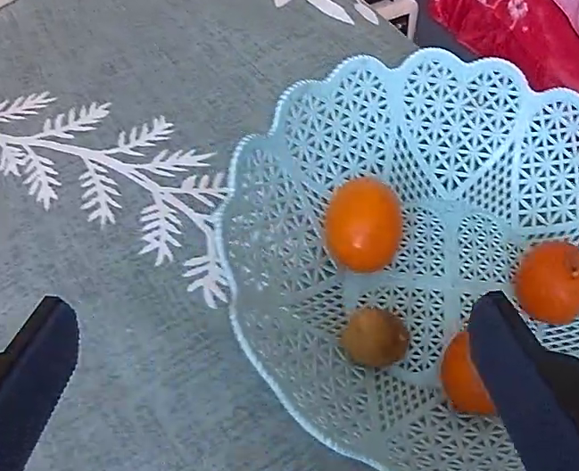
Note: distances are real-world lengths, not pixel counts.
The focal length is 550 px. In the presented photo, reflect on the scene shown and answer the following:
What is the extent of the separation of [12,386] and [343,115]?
216 mm

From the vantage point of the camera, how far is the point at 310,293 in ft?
0.788

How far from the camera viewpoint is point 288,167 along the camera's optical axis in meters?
0.249

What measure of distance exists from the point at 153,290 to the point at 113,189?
2.45 inches

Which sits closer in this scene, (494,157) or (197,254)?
(197,254)

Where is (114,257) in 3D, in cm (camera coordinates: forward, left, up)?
(24.7, 8.1, -1.2)

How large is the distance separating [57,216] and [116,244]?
1.37 inches

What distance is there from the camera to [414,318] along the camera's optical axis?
24.4 cm

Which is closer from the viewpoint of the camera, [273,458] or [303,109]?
[273,458]

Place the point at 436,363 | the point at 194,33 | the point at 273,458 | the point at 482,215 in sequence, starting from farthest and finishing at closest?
the point at 194,33
the point at 482,215
the point at 436,363
the point at 273,458

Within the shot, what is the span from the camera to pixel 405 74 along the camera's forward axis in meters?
0.270

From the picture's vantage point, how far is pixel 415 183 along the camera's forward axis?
283 mm

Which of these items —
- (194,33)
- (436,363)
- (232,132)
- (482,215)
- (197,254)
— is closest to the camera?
(436,363)

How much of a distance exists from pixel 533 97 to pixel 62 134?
25.8 cm

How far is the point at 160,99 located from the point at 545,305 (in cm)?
23.6

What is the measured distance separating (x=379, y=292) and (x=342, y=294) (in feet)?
0.057

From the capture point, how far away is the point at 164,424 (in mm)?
207

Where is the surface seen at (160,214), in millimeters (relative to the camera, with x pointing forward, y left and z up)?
(263, 63, 9)

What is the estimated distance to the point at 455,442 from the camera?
0.198 meters

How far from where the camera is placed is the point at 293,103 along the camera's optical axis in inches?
9.64

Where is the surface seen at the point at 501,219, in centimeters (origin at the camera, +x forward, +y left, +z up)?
(27.7, -11.2, 0.6)

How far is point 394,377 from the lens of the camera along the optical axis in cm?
22.9

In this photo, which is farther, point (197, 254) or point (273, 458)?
point (197, 254)
